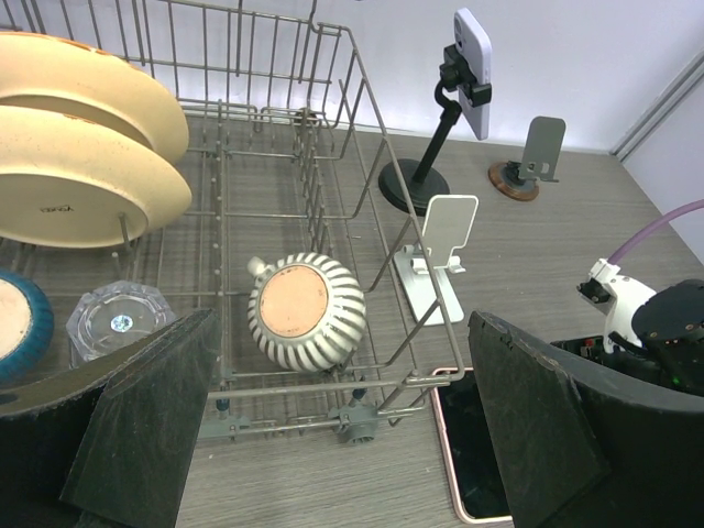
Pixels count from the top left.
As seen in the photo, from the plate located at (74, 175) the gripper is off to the right.
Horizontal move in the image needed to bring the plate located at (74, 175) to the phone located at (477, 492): right.
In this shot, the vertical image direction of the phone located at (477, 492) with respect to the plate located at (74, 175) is down.
